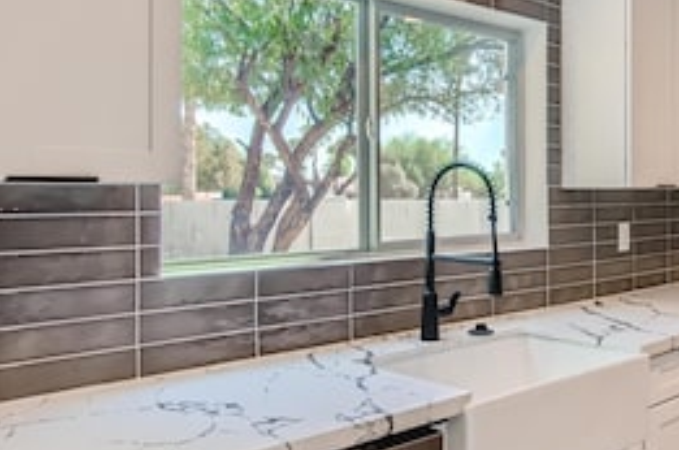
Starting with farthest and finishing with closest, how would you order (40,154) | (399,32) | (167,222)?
(399,32) > (167,222) > (40,154)

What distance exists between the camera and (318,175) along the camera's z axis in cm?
252

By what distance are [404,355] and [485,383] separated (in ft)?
0.79

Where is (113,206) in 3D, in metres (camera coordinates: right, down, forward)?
(-0.50, -0.05, 2.00)

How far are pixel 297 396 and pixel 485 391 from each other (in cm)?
48

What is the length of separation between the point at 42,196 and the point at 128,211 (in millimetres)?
189

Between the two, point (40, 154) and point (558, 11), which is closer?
point (40, 154)

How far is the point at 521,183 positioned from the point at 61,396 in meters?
1.79

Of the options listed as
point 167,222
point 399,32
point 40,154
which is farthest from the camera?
point 399,32

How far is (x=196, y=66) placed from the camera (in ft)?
7.44

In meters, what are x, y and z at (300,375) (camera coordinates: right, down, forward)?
(-0.08, 0.36, 2.06)

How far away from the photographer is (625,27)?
2.80 meters

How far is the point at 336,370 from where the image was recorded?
6.90ft

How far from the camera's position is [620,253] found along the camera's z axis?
10.9 feet

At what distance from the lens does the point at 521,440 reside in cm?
193

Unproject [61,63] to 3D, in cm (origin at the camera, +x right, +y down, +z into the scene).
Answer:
(-49, -30, 160)

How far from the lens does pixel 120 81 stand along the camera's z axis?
1656 millimetres

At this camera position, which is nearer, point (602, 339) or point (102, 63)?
point (102, 63)

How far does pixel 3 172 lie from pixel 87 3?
0.34 metres

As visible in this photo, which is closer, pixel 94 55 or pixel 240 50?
pixel 94 55

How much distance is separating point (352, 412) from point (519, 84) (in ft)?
5.79

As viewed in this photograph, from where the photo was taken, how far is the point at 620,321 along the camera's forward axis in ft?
8.96

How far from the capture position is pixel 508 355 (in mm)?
2562
